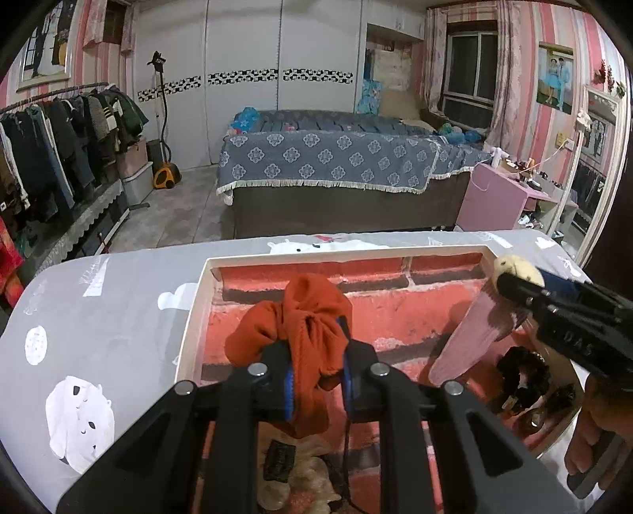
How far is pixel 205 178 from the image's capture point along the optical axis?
2.56m

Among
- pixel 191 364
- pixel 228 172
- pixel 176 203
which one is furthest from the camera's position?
pixel 176 203

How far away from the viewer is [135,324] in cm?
18.6

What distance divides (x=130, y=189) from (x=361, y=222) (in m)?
2.27

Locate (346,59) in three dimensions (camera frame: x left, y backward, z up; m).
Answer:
(-0.386, -2.356, 2.610)

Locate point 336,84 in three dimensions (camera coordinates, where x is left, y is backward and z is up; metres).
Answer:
(-0.254, -2.588, 2.290)

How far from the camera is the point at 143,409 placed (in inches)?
4.98

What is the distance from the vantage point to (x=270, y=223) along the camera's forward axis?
4.605 feet

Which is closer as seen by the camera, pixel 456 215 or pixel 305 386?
pixel 305 386

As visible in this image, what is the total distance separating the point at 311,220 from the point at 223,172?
1.931 ft

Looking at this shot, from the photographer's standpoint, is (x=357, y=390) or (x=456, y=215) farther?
(x=456, y=215)

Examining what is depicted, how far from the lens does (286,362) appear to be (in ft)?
0.26

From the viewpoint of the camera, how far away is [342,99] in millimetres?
2732

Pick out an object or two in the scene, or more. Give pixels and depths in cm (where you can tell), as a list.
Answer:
- orange fabric scrunchie (304, 316)
- shallow white-rimmed box (197, 308): 18.3 cm

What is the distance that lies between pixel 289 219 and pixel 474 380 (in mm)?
1333

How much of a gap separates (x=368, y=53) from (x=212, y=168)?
8.833 feet

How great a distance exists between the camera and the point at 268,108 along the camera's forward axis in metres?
2.63

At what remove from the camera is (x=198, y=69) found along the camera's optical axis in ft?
6.74
